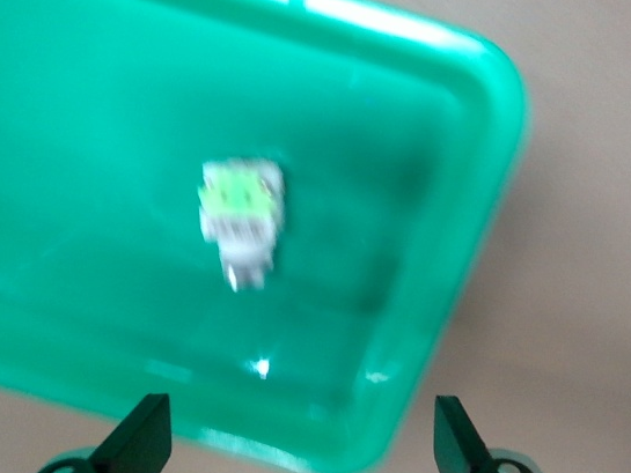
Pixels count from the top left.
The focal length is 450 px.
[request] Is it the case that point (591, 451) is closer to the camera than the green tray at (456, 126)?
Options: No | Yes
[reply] No
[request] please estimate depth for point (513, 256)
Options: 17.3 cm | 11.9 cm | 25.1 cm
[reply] 25.1 cm
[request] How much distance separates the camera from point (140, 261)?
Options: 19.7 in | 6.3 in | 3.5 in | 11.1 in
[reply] 11.1 in
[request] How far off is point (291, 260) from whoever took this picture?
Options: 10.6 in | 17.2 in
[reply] 10.6 in
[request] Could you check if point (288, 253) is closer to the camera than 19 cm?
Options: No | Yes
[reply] No
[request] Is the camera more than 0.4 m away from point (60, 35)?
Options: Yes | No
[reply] No
